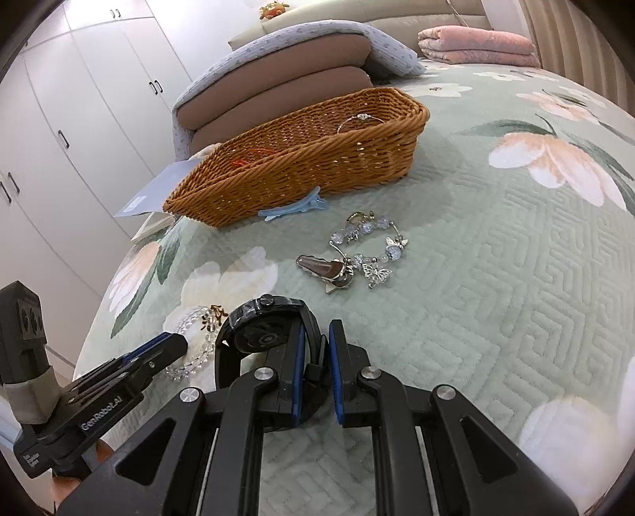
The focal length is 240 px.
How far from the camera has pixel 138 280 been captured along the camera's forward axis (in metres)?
0.299

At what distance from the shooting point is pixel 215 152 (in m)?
0.331

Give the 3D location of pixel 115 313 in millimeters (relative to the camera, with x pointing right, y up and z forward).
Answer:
(-306, -75, 270)

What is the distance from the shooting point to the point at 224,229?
27.2 centimetres

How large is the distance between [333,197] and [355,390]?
7.36 inches

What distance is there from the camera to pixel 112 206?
89.0 centimetres

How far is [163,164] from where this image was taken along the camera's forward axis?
4.046 feet

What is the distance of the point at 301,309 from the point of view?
0.385ft

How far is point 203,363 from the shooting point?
15.5cm

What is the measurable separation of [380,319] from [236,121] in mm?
724

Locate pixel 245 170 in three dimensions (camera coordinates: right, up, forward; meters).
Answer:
(-0.059, 0.077, 0.186)

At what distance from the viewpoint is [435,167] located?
203mm

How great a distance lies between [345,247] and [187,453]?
159 millimetres

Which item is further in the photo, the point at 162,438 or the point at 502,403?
the point at 502,403

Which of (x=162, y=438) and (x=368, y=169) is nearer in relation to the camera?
(x=162, y=438)

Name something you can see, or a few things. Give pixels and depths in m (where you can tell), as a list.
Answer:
- quilt (496, 318): 0.100 m
- silver hair clip (326, 268): 0.167 m
- thin bangle (360, 117)
- butterfly charm bracelet (369, 242)
- wicker basket (278, 178): 0.204 m
- blue clip (294, 208): 0.224 m

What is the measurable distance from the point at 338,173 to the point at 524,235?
0.158 meters
